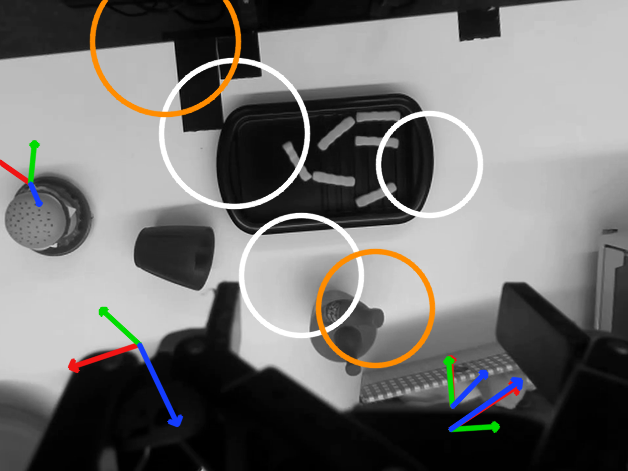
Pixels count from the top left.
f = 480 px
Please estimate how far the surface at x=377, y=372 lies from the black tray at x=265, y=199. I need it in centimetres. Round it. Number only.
27

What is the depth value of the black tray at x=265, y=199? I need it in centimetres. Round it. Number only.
59

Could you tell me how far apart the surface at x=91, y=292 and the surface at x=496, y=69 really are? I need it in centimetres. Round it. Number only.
57

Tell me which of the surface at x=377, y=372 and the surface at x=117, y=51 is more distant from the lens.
surface at x=377, y=372

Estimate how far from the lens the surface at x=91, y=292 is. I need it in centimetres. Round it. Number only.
60

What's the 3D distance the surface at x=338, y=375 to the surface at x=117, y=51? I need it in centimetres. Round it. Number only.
50

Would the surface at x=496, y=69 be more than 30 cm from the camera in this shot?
yes

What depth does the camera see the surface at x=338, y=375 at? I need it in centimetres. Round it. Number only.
65

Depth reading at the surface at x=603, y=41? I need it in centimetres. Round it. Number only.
61

